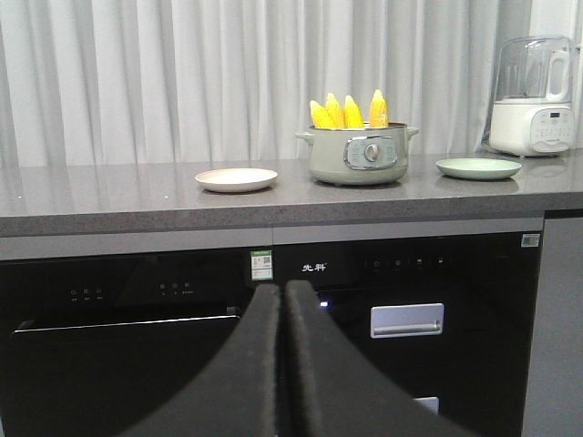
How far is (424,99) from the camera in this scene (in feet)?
4.94

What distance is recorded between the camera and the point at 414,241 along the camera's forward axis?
94.8cm

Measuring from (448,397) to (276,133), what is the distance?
35.47 inches

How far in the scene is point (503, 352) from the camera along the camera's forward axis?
103.0 centimetres

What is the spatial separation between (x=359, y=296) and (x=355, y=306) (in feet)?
0.08

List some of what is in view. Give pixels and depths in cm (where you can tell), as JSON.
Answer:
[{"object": "corn", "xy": [351, 111], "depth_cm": 115.5}, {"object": "pale green electric pot", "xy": [360, 155], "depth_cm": 97.9}, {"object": "green plate", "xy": [478, 167]}, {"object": "cream plate", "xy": [235, 178]}]

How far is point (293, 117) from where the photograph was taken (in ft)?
4.85

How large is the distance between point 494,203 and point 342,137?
33.8 centimetres

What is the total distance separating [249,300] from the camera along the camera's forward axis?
94.4 cm

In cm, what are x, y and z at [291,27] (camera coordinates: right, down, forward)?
(2.9, -53.8, 142.1)

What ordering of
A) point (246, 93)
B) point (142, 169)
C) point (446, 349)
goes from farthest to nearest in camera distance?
point (246, 93), point (142, 169), point (446, 349)

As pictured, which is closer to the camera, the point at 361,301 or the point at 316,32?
the point at 361,301

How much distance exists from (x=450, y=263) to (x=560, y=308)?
0.28 meters

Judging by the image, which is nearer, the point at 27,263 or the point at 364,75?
the point at 27,263

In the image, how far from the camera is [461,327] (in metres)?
1.01

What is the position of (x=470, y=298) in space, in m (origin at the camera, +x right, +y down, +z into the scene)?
(0.411, 0.217, 0.992)

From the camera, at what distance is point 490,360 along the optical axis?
1033 millimetres

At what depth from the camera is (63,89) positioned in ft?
4.61
